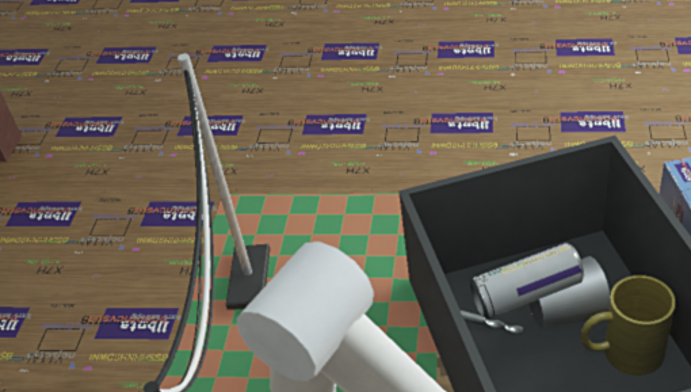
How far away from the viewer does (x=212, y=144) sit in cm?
113.7

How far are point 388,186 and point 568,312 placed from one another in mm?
1240

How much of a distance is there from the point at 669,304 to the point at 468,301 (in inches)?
10.79

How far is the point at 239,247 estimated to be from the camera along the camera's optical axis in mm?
1257

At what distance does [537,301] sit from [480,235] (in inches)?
5.38

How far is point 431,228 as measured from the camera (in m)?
1.200

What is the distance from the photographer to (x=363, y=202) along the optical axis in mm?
1397

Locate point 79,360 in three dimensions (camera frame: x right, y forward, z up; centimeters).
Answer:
(-58.1, 205.4, -36.0)

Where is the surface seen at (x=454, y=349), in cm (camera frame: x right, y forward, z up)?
(12.5, 103.9, -17.6)

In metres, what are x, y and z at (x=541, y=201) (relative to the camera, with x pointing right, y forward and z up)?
(0.265, 1.216, -0.007)

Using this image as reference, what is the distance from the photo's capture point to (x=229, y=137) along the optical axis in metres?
2.570

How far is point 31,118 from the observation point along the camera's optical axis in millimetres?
2747

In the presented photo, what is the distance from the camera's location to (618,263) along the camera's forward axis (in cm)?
123.7

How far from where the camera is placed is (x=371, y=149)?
2457 millimetres

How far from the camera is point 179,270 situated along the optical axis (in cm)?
221.6
